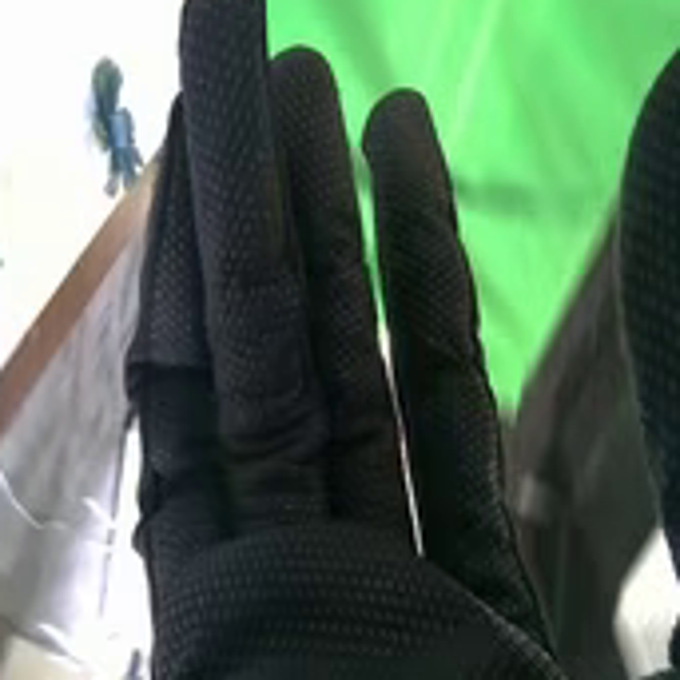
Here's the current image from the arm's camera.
Give me the range from the camera to the spot at (37, 228). Use metres. Digits only. -> 0.22
The spot at (530, 280) — depth in metres? Digits only. -> 1.47
Compared with the spot at (495, 29), is the spot at (89, 129) farther from the camera? Answer yes or no. -> no
Of the two, the spot at (109, 105) and the spot at (514, 29), which one is farther back? -> spot at (514, 29)
camera to the spot at (534, 216) distance pls
Use metres. Digits only. -> 1.41
